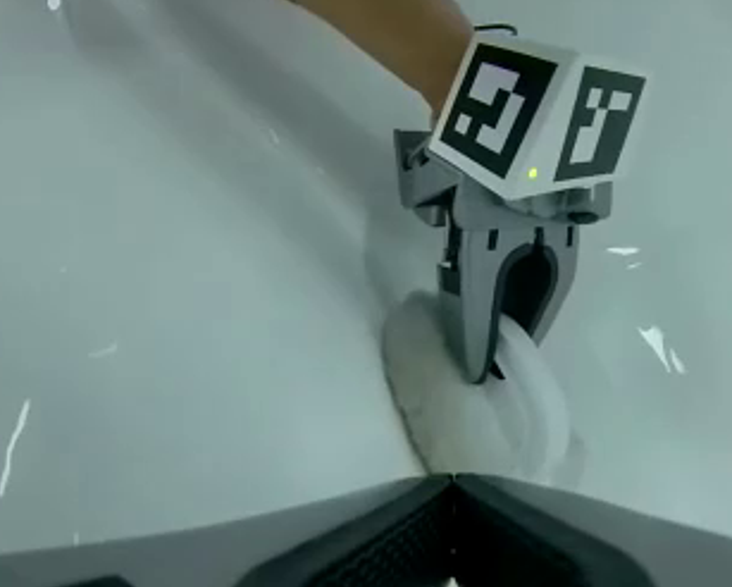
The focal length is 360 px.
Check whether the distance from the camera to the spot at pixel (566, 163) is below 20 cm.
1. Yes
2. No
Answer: 1
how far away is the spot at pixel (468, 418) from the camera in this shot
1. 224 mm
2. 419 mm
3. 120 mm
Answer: 1
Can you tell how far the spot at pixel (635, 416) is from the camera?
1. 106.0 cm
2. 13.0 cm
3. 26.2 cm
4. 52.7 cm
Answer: 3
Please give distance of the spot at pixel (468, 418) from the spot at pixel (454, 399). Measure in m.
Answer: 0.016 m.
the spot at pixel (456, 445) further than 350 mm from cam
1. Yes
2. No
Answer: 2
